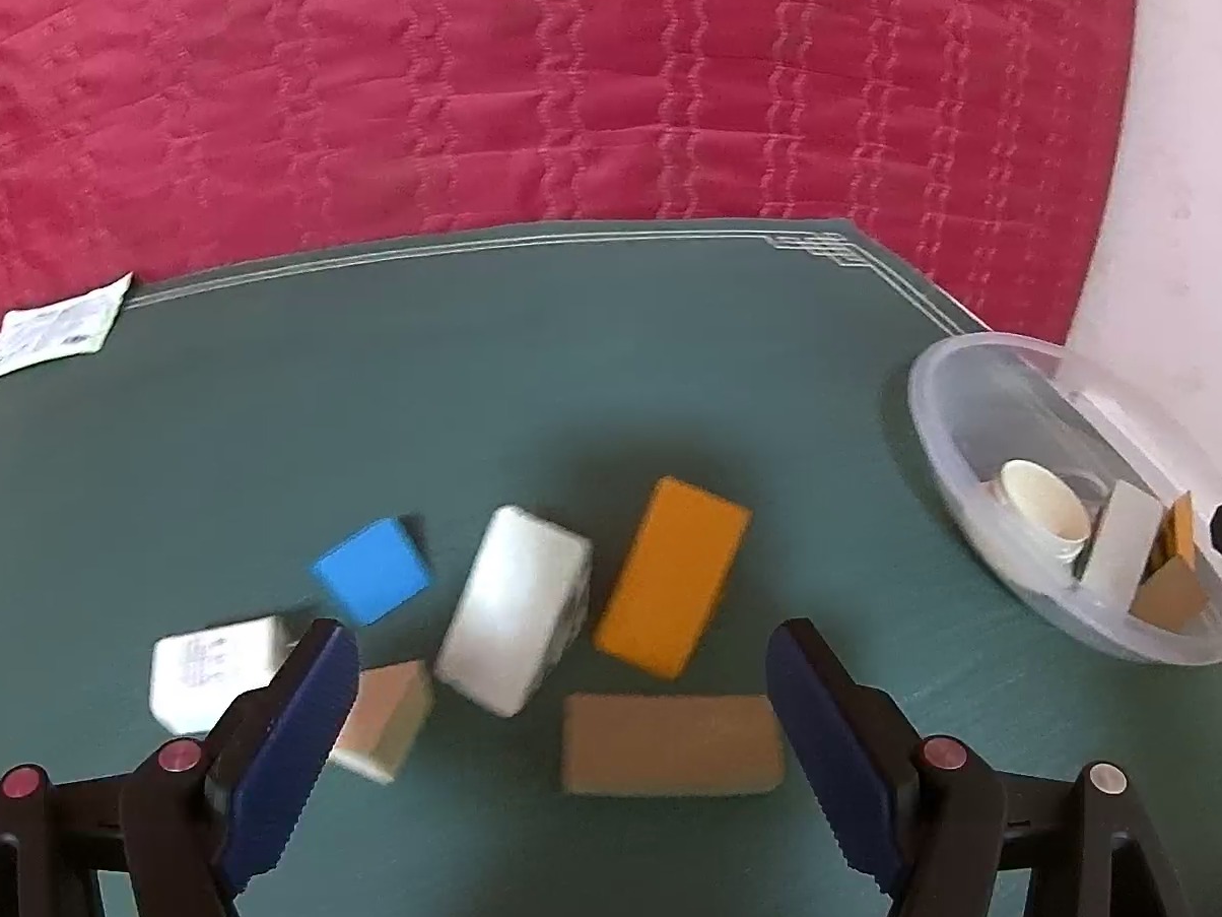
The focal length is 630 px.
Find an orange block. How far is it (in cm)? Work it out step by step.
Location: (672, 576)
Endpoints: (636, 667), (708, 492)
Size in pixels = sqrt((708 - 636)^2 + (667 - 492)^2) = 189 px
Real size: about 5.9 cm
Distance from the camera = focal length * real size / size in pixels = 630 * 5.9 / 189 = 19.7 cm
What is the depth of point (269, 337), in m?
0.349
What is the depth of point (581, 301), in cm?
37.7
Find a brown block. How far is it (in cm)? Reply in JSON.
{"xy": [672, 745], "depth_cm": 15.5}
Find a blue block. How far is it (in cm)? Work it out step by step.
Location: (372, 571)
Endpoints: (350, 537), (395, 607)
Size in pixels = sqrt((395 - 350)^2 + (607 - 537)^2) = 83 px
Real size: about 2.8 cm
Distance from the camera = focal length * real size / size in pixels = 630 * 2.8 / 83 = 21.3 cm
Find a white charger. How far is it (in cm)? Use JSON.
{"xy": [213, 672], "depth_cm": 15.7}
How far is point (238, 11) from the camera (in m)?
0.326
